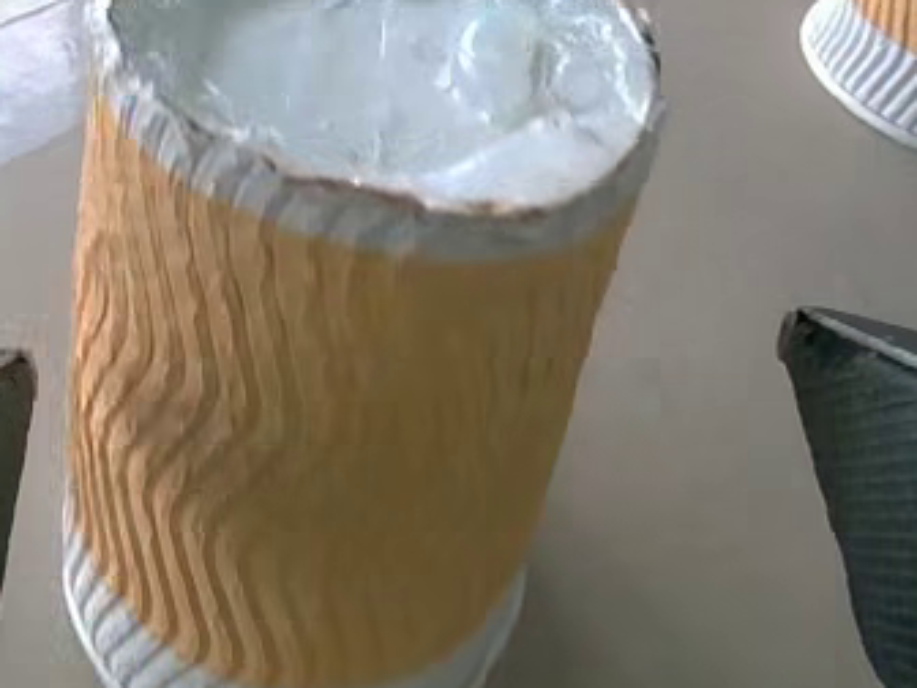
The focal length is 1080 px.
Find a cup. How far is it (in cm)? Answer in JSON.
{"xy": [339, 318], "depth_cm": 9.1}
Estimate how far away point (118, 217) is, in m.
0.101
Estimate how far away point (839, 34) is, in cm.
24.3
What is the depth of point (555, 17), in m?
0.105
